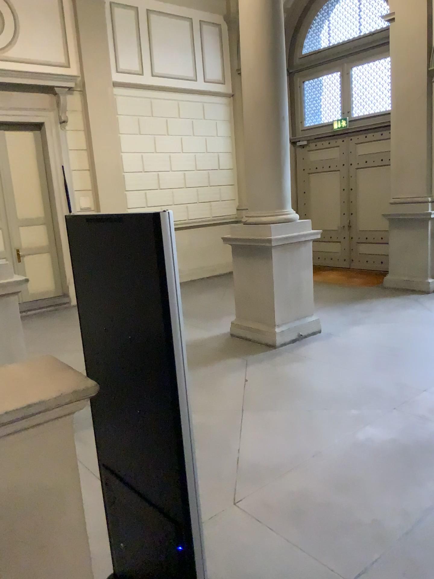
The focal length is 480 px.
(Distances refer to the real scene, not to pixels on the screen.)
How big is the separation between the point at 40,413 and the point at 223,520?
172 centimetres

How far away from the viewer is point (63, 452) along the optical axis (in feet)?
5.13

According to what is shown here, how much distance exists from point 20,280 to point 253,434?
87.6 inches

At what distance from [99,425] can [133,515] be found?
1.33 feet

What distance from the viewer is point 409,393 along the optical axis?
166 inches

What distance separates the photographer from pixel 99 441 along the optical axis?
2.17m

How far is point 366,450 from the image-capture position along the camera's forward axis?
3.39m

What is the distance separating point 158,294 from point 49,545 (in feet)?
2.95

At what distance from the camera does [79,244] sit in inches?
77.6

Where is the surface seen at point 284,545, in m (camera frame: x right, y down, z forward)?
(0.36, 1.37, 2.56)

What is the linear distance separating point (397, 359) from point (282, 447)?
2.06m

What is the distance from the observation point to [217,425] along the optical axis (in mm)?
3902

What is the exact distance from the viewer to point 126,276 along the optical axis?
1715 millimetres

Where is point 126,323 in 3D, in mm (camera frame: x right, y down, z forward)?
(-339, 132, 1787)

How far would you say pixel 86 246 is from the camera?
194 cm

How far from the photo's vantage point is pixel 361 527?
8.67 feet

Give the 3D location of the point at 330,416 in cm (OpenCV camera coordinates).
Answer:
(91, 104, 391)
